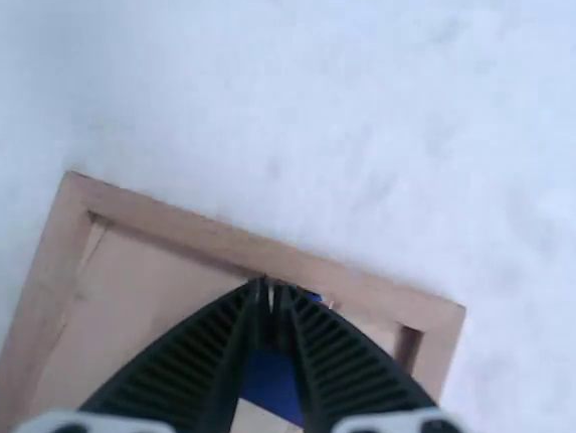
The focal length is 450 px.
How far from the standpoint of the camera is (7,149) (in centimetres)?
14.1

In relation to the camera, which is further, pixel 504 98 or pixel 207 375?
pixel 504 98

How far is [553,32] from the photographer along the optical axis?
0.135m

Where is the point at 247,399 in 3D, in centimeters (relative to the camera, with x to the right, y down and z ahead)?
(-1.2, 5.4, 13.4)

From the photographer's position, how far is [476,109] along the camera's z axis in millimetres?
136

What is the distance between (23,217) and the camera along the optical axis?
140 millimetres

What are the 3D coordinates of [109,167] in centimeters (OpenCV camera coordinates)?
(-5.5, -1.5, 14.0)

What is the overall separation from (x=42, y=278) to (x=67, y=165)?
0.035m

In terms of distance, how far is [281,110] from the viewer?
138 millimetres

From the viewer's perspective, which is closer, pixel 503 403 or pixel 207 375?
pixel 207 375

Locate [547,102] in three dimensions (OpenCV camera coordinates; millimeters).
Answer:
(77, -34, 135)

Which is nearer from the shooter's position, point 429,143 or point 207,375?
point 207,375

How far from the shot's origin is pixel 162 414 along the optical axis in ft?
0.267

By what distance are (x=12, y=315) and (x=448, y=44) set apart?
0.156 metres

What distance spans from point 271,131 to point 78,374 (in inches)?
3.67

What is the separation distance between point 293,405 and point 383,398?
5.5 centimetres

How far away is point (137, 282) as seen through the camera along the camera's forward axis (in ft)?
0.452

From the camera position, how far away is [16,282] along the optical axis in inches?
5.49

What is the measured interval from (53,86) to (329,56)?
0.085 m

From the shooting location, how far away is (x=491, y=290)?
134mm

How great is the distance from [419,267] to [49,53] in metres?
0.130
